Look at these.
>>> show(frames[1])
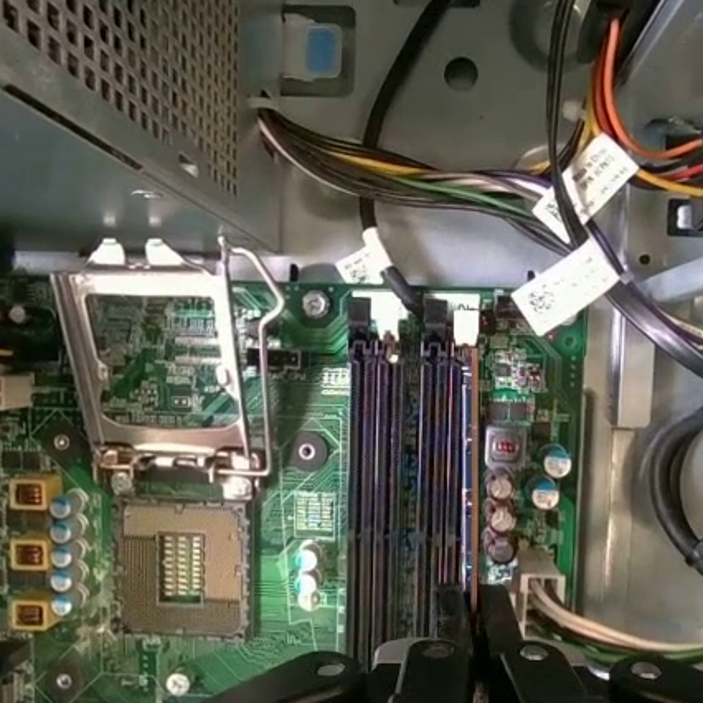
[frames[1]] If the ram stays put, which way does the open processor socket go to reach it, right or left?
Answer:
right
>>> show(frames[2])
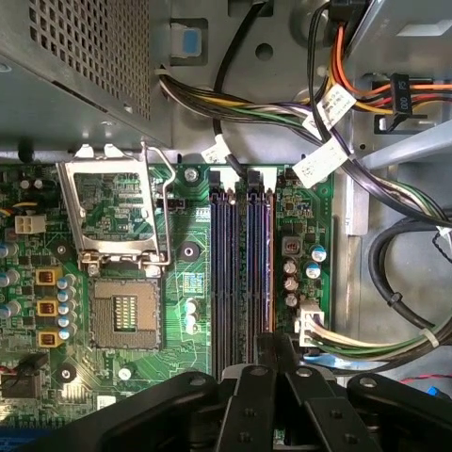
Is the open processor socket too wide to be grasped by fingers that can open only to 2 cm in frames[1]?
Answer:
yes
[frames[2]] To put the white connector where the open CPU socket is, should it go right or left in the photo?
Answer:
left
